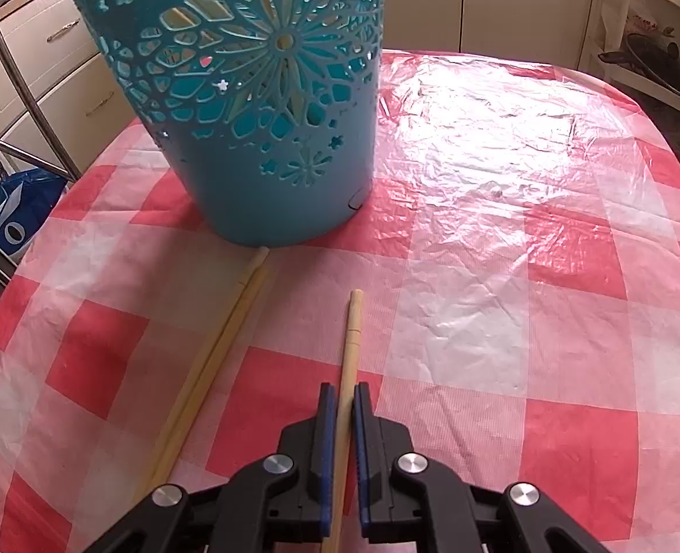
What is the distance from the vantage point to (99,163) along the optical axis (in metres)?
0.243

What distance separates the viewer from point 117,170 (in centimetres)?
22.9

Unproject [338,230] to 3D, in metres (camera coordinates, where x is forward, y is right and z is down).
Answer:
(0.168, -0.001, -0.022)

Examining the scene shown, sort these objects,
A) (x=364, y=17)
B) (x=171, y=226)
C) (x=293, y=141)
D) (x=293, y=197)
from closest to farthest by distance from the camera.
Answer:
(x=364, y=17) → (x=293, y=141) → (x=293, y=197) → (x=171, y=226)

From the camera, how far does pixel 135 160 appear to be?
0.762ft

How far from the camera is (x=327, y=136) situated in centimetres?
12.6

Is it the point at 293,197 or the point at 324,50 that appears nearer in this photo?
the point at 324,50

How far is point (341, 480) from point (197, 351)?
3.11 inches

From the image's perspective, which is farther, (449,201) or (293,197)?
(449,201)

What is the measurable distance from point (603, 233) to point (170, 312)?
222 millimetres

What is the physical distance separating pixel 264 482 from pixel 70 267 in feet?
0.651

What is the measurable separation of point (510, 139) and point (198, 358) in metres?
0.216

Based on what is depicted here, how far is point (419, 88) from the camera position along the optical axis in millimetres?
244

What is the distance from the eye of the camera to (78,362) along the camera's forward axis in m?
0.141

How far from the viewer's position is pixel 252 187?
13.4cm

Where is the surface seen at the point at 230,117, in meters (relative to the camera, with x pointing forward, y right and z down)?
(0.104, -0.036, -0.053)

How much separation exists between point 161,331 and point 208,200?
6.3 centimetres

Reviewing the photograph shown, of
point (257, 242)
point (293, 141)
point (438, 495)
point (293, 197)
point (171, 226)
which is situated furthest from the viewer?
point (171, 226)

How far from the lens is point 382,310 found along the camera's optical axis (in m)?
0.141

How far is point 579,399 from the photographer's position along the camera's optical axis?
0.108m

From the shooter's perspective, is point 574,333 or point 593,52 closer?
point 574,333

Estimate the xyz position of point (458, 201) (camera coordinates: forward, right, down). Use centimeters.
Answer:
(17.1, 5.9, -3.9)

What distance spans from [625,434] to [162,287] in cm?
21.8
